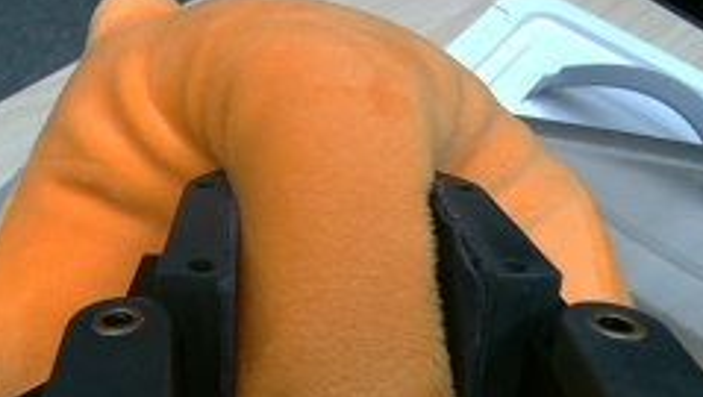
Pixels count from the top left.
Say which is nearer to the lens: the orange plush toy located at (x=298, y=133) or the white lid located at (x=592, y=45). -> The orange plush toy
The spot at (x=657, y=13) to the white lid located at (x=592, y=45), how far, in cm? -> 6.3 centimetres
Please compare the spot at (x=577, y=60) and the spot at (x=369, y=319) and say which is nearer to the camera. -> The spot at (x=369, y=319)
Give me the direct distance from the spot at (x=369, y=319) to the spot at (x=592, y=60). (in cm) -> 39.2 centimetres
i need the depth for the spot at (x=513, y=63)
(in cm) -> 41.8 centimetres
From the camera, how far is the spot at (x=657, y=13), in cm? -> 46.2 centimetres
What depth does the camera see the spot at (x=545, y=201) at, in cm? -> 13.5 centimetres
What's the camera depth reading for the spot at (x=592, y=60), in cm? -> 42.9 centimetres
